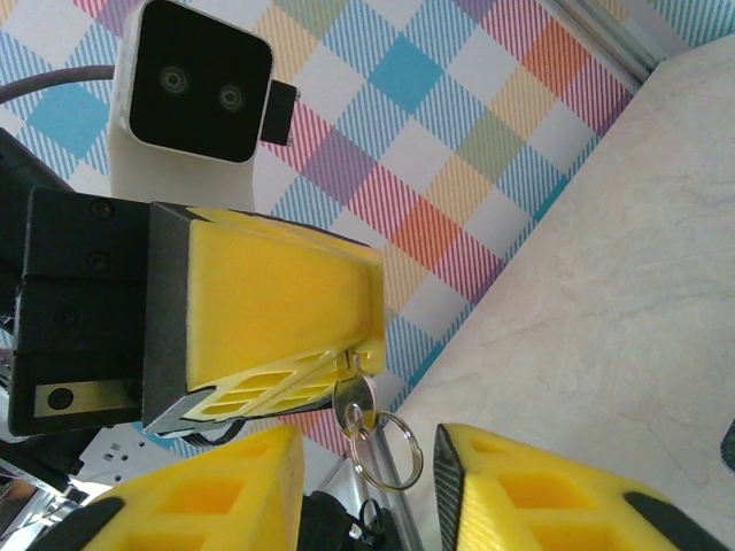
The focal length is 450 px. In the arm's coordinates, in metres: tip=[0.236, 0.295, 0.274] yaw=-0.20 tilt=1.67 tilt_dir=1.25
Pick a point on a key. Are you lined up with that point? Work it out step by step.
Key: at (356, 398)
Going straight down, the gripper lands at: (369, 447)
Offset right in the image ≈ 0.000 m
Offset up in the image ≈ 0.014 m
Image right, in the arm's axes = (cos(yaw), sin(yaw)) = (cos(-0.20), sin(-0.20)) = (0.980, -0.199)
Image up, in the arm's axes = (-sin(yaw), cos(yaw)) = (0.199, 0.980)
Move = offset right × image right + offset up × image up = 0.000 × (0.980, -0.199) + 0.014 × (0.199, 0.980) = (0.003, 0.014) m
Target = tip + move = (0.236, 0.295) + (0.003, 0.014) = (0.239, 0.309) m
Distance to move = √(0.003² + 0.014²) = 0.014 m
Lined up (within 0.02 m)? 0.014 < 0.02, so yes
